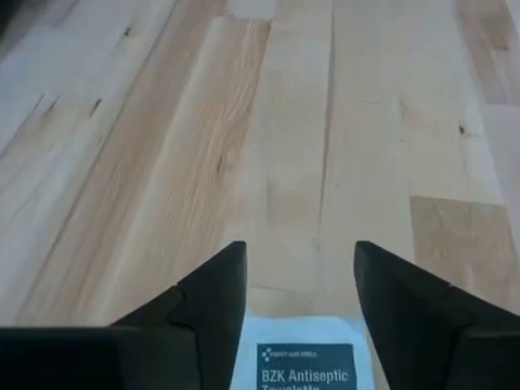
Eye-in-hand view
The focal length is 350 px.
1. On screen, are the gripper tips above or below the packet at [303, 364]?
above
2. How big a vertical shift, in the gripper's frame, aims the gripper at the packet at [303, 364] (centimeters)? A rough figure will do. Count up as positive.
-5
